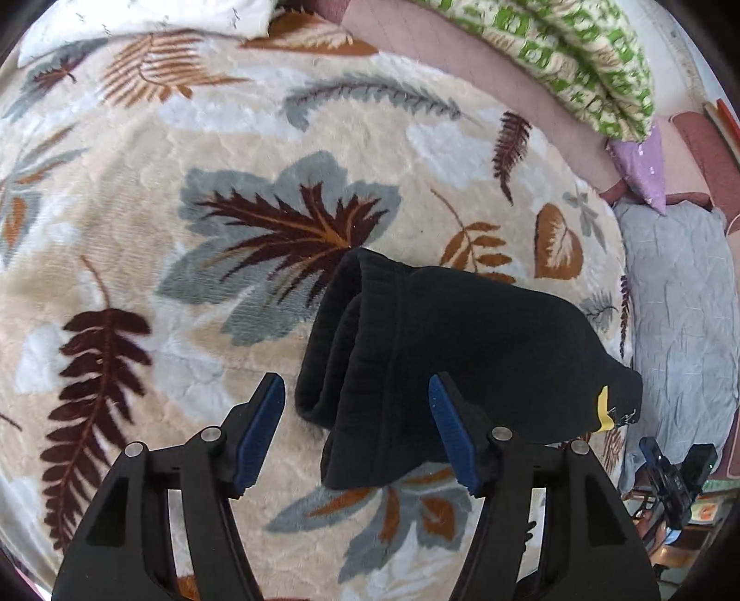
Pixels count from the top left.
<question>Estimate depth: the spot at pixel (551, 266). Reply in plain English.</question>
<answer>Seen from the camera, the spot at pixel (551, 266) lies at a depth of 27.3cm.</answer>
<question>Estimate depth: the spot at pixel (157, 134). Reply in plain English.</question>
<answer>Seen from the camera, the spot at pixel (157, 134) lies at a depth of 14.2cm.</answer>
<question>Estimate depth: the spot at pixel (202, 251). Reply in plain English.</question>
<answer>Seen from the camera, the spot at pixel (202, 251) lies at a depth of 14.5cm.</answer>
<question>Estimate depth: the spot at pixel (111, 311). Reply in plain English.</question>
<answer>Seen from the camera, the spot at pixel (111, 311) lies at a depth of 11.4cm.</answer>
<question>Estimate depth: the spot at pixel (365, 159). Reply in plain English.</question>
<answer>Seen from the camera, the spot at pixel (365, 159) lies at a depth of 20.2cm.</answer>
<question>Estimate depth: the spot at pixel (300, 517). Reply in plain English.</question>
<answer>Seen from the camera, the spot at pixel (300, 517) lies at a depth of 13.2cm.</answer>
